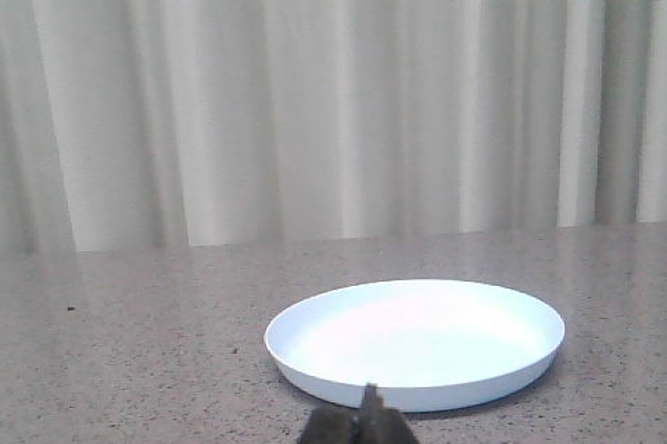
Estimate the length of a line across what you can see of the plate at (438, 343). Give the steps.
Physical size ≈ 17.4 cm
Opposite edges: (266, 345), (559, 345)
Size in pixels = 559 − 266 = 293 px
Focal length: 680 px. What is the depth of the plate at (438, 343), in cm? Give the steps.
Distance from the camera = focal length × physical size / size in pixels = 680 × 17.4 / 293 = 40.4 cm
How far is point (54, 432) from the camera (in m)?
0.364
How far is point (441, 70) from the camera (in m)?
0.716
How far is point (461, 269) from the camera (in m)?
0.615
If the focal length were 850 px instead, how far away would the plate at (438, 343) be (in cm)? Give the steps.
Distance from the camera = focal length × physical size / size in pixels = 850 × 17.4 / 293 = 50.5 cm
